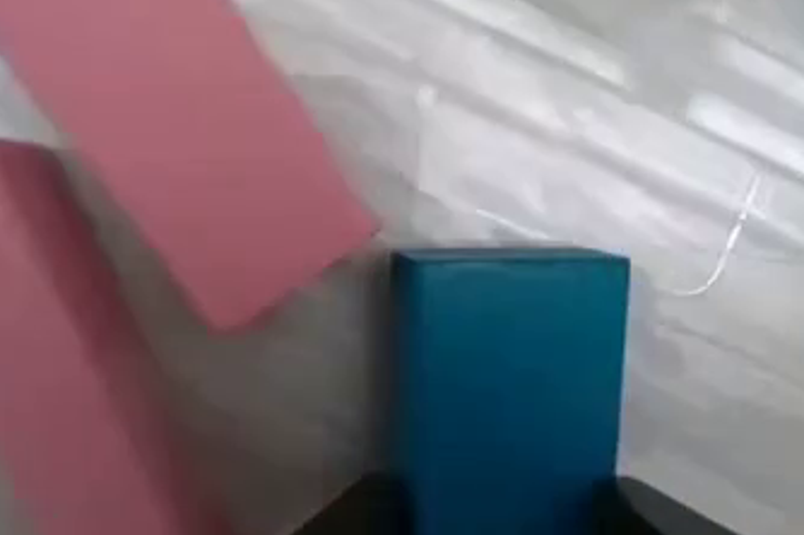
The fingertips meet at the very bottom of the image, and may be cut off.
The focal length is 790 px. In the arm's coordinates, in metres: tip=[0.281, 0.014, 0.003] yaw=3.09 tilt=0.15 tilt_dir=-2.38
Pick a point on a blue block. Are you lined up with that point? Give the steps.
Blue block: pixel (511, 314)
Spot straight below the gripper: (510, 505)
Gap right in the picture ≈ -0.002 m
Gap up in the picture ≈ 0.028 m
Picture right, in the arm's axes = (cos(yaw), sin(yaw)) = (cos(3.09), sin(3.09)) = (-0.999, 0.052)
Picture up, in the arm's axes = (-sin(yaw), cos(yaw)) = (-0.052, -0.999)
Move = gap right × picture right + gap up × picture up = -0.002 × (-0.999, 0.052) + 0.028 × (-0.052, -0.999) = (0.001, -0.028) m
Target = tip + move = (0.281, 0.014) + (0.001, -0.028) = (0.282, -0.014) m
Length of the move = √(0.001² + (-0.028)²) = 0.028 m
Lined up (within 0.02 m)? 0.028 ≥ 0.02, so no
